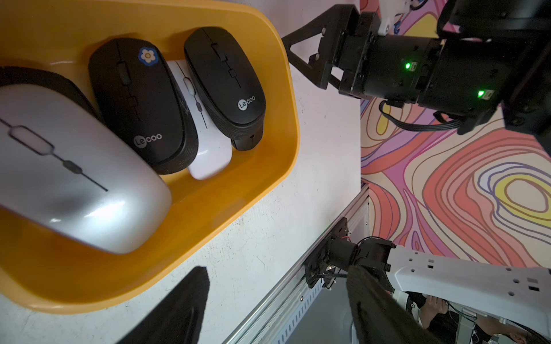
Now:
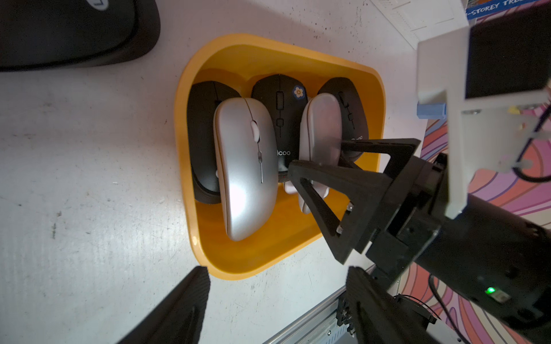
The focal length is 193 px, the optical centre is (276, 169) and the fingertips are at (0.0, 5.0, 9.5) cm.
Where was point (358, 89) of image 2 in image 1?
[235, 36]
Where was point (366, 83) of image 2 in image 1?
[246, 26]
